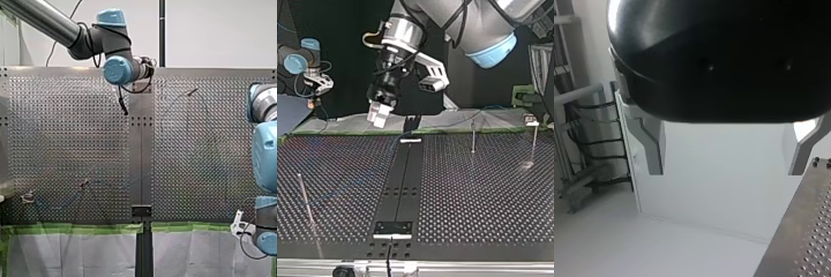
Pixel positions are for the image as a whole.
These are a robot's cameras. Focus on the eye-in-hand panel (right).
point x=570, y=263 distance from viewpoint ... 159.8 cm
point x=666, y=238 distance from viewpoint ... 170.6 cm
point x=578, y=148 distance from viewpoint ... 207.8 cm
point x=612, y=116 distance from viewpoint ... 200.9 cm
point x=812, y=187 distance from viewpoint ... 73.2 cm
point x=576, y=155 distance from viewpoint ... 213.0 cm
